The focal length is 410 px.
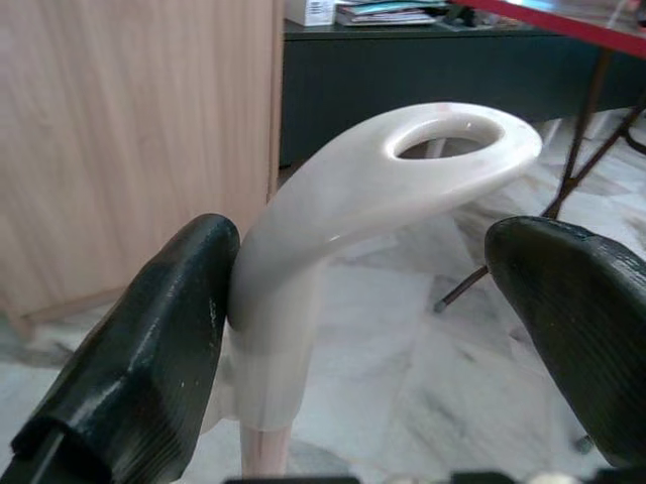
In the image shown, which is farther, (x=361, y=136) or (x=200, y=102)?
(x=200, y=102)

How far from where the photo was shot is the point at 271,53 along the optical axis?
0.742 metres

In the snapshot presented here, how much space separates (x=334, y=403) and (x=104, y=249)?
571mm

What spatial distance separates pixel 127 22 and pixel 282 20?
0.831 feet

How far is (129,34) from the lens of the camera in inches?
24.33

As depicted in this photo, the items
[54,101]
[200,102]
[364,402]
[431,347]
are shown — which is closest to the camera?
[54,101]

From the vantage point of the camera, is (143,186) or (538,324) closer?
(538,324)

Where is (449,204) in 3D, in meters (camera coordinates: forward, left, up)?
(0.069, -0.021, 0.006)

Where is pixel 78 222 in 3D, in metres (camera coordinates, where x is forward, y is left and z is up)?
(0.773, 0.472, 0.035)

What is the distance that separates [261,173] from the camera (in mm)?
893

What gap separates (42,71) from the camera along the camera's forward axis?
0.600m

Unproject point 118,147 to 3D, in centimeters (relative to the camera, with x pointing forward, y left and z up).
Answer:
(71.8, 36.7, 16.5)

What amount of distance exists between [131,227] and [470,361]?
808mm

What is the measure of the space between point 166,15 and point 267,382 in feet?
2.264

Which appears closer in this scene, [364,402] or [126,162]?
[126,162]

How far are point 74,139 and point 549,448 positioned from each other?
1066mm

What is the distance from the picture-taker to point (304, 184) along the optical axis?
8.0 cm

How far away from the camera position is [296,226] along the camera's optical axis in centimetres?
7.4

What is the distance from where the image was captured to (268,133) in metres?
0.839

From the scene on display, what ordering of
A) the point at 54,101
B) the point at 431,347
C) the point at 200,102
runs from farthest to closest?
the point at 431,347
the point at 200,102
the point at 54,101

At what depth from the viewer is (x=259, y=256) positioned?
0.079 meters

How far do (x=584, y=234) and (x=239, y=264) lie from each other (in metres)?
0.067

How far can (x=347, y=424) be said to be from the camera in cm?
80.7
